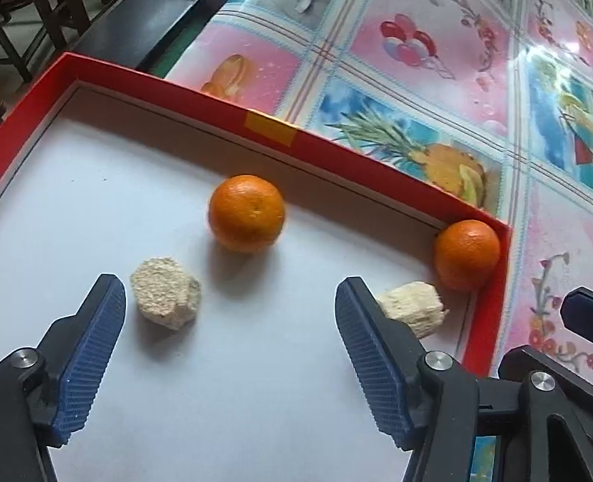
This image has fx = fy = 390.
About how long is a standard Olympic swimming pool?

A standard Olympic swimming pool is 50 metres long.

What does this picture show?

A robot gripper is held over a white-bottomed tray with a red rim, which holds two round orange fruits and two pale, rough chunks on a patterned tablecloth.

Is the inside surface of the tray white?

Yes, the inside surface of the tray is white.

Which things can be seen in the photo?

Orange fruits, pale chunks, red-rimmed tray, patterned tablecloth, gripper fingers

Is the fruit-print tablecloth near 455,31 farther from the camera than the spot at 25,313, or is it the other way around?

Looks like the fruit-print tablecloth near 455,31.

Which one's nearer, the spot at 339,47 or the red tray near 171,88?

That would be the red tray near 171,88.

How far into the scene is the spot at 53,33, counting from the camera? In m, please.

Roughly 1.036 meters.

Which has more distance from the camera: the spot at 466,141 or the spot at 212,405?

The spot at 466,141, I'd say.

